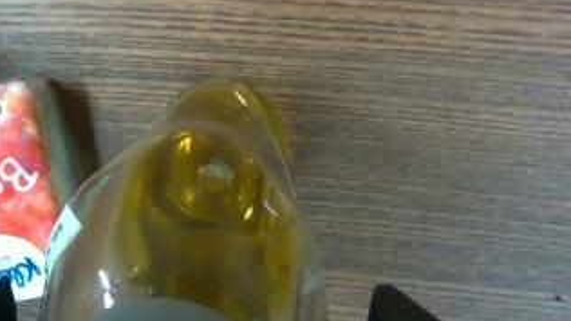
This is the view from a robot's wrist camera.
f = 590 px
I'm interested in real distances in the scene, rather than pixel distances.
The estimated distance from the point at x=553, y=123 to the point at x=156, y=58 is 5.4 inches.
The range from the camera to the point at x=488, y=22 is 8.1 inches.
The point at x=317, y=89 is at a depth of 8.2 inches.
